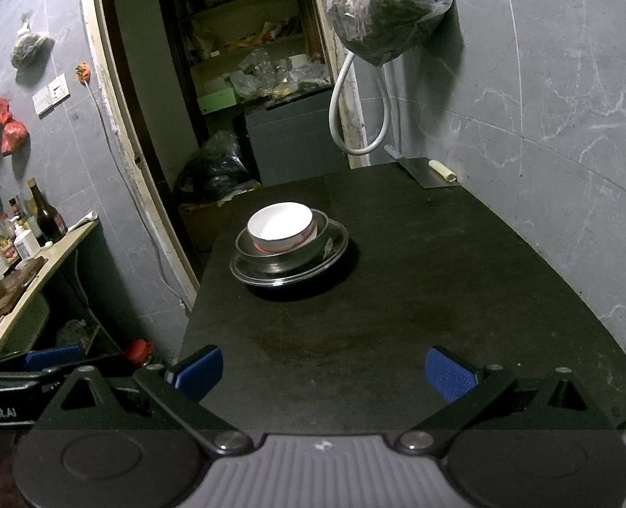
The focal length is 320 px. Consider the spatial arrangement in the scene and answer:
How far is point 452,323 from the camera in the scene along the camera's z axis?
307 millimetres

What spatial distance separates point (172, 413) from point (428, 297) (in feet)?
1.08

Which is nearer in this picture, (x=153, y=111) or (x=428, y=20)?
(x=428, y=20)

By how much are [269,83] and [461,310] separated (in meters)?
2.00

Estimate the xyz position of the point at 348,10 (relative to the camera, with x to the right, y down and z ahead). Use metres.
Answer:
(0.060, -0.461, 0.464)

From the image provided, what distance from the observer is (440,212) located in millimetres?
501

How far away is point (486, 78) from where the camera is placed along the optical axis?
374 millimetres

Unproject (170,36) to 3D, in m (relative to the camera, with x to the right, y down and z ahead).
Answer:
(-0.955, -1.451, 1.587)

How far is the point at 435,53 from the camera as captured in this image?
50.4 cm

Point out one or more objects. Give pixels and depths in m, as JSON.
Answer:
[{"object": "white bowl", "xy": [281, 227], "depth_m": 0.410}, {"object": "steel bowl", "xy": [316, 249], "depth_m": 0.398}, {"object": "steel plate", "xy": [338, 255], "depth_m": 0.401}]

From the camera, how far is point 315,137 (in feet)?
4.30

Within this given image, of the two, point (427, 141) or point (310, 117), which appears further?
point (310, 117)

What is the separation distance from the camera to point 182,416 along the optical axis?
0.06 m

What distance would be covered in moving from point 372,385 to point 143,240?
1.05m

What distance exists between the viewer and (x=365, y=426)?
23.5 centimetres

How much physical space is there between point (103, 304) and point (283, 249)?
117.8cm

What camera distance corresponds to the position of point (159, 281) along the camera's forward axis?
45.40 inches

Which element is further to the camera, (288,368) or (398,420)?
(288,368)
